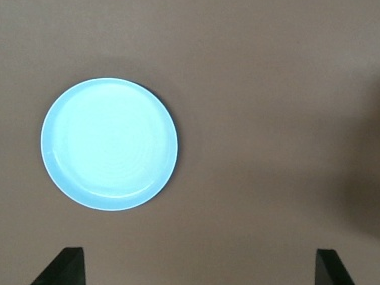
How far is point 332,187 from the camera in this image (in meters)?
0.56

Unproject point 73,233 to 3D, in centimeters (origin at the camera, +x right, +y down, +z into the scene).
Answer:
(-17.0, 13.3, 59.4)

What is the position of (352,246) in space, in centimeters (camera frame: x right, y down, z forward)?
(24.8, 15.9, 58.2)

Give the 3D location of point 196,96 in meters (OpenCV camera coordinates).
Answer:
(0.010, -0.065, 0.548)

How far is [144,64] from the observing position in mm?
542

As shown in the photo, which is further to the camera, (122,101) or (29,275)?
(29,275)

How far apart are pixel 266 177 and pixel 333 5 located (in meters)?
0.26

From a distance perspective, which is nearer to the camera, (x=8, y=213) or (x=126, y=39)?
(x=126, y=39)

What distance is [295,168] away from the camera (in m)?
0.56

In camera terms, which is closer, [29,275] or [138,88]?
[138,88]

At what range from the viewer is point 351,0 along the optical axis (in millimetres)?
511

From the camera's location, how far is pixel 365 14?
0.52 metres

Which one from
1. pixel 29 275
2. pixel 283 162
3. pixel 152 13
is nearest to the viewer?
pixel 152 13

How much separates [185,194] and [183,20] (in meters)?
0.25

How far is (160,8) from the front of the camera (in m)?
0.53

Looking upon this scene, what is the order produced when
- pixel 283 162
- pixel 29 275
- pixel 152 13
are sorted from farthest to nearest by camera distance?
pixel 29 275, pixel 283 162, pixel 152 13

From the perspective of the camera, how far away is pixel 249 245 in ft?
1.93

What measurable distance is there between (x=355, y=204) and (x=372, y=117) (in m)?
0.13

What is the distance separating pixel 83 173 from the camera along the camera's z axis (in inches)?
22.50

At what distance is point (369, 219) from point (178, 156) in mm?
303

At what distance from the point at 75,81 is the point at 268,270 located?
15.58 inches

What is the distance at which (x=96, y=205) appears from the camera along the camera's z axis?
568 millimetres

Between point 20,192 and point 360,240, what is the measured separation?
0.51 meters
